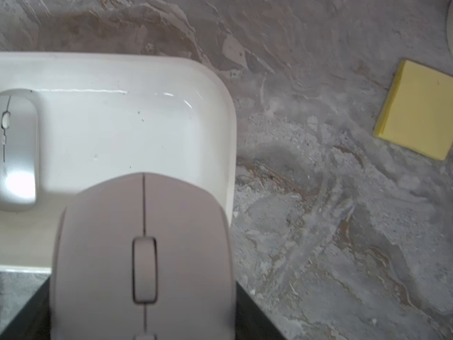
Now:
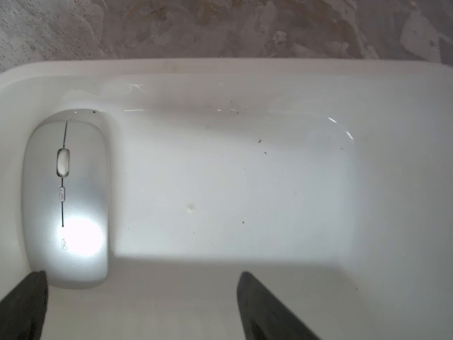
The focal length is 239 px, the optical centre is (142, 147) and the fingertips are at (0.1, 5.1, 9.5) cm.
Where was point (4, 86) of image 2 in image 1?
out of view
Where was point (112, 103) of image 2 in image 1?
[42, 84]
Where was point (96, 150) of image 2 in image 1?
[29, 113]
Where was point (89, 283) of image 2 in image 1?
[23, 205]
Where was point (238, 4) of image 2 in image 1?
[123, 26]
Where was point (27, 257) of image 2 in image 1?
out of view
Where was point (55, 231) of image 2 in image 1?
out of view
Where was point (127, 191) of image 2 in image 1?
[52, 145]
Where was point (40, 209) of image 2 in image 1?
out of view
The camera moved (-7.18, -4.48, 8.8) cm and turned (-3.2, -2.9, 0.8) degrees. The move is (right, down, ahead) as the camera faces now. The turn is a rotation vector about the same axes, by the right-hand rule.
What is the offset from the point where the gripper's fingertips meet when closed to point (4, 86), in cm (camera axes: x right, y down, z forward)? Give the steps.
Match in image 1: out of view, so can't triangulate
Depth by eye ~ 10.4 cm
Right of the camera ~ -6.0 cm
Down from the camera ~ -2.5 cm
Offset = (right, down, depth) - fingertips = (-6.0, -2.5, 10.4) - (0.1, 5.1, 9.5) = (-6.1, -7.6, 0.9) cm
Would the fingertips close on that exact spot? no
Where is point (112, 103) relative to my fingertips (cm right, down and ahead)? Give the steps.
Match in image 1: (42, 84)
Lens distortion: small
Corrected for the turn = (42, 84) rotated by (3.2, 2.9, -0.8) degrees = (54, 72)
Disparity in x = 54 - 112 = -58 px
Pixels from centre = 54 - 142 = -88 px
Depth = (focal length * move right - pixels from centre * move ahead) / disparity = (239 * (-7.18) - (-88) * 8.8) / (-58) = (-1716.02 - (-774.4)) / (-58) = -941.62 / (-58) = 16.2 cm
Right of the camera ~ -2.0 cm
Down from the camera ~ -2.8 cm
Offset = (right, down, depth) - fingertips = (-2.0, -2.8, 16.2) - (0.1, 5.1, 9.5) = (-2.1, -7.9, 6.7) cm
Would the fingertips close on that exact spot? no
